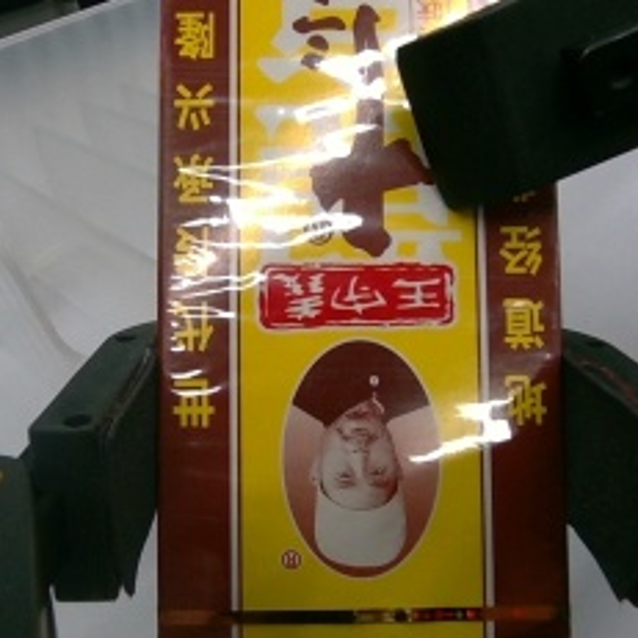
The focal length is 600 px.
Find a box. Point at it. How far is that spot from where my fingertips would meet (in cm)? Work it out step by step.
Where the fingertips would meet: pixel (347, 365), depth ≈ 11.2 cm
Box: pixel (363, 481), depth ≈ 7.7 cm
Forward = object depth − fingertip depth = 7.7 − 11.2 = -3.5 cm
Right of the fingertips ≈ -0.1 cm
Down from the fingertips ≈ 1.3 cm
Straight-line distance = √(forward² + right² + down²) = √((-3.5)² + (-0.1)² + 1.3²) = 3.7 cm
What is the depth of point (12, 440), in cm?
21.1
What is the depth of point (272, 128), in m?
0.079
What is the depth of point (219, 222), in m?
0.078
